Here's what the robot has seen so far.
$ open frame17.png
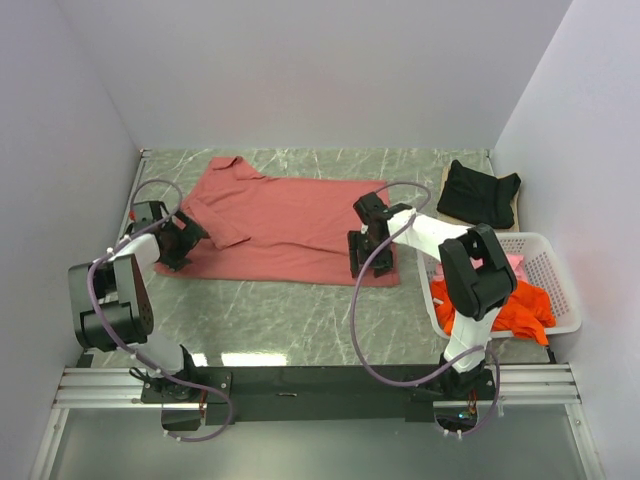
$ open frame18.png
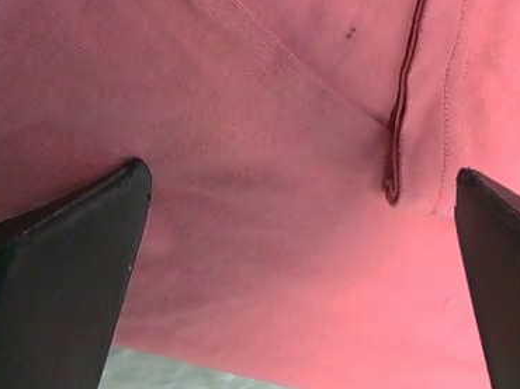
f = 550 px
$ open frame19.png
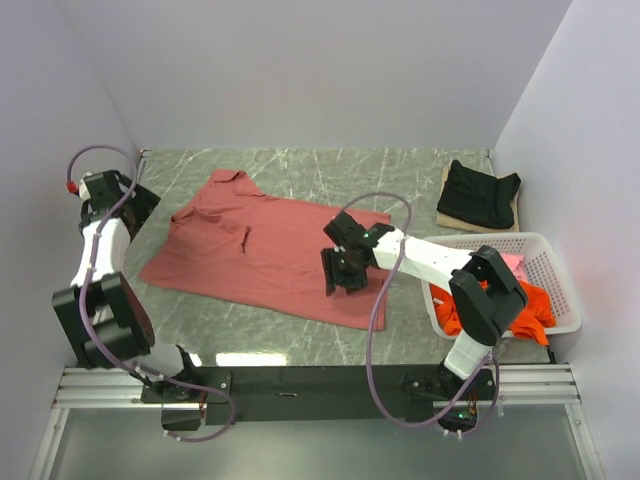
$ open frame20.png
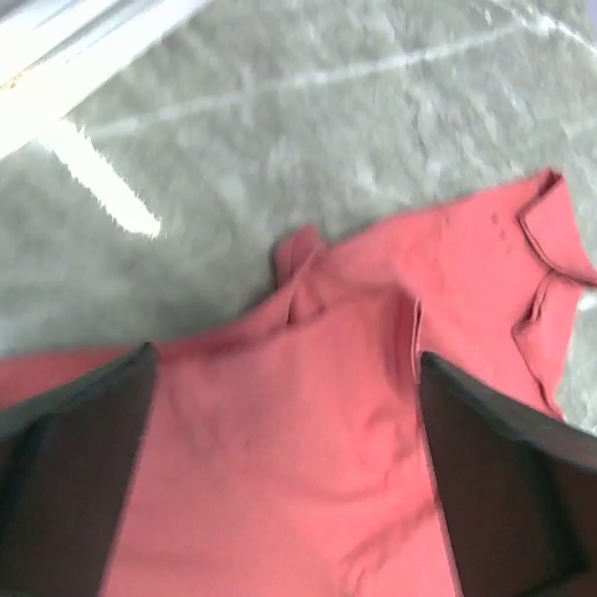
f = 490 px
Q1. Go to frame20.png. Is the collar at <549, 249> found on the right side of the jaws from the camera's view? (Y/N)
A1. Y

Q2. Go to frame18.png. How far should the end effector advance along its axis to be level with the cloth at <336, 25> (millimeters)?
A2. 39 millimetres ahead.

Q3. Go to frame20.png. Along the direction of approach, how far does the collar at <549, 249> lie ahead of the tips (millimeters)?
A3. Close to 191 millimetres.

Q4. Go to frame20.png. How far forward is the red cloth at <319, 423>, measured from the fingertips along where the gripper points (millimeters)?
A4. 59 millimetres or so.

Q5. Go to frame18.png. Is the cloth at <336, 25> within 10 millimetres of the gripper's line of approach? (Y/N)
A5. N

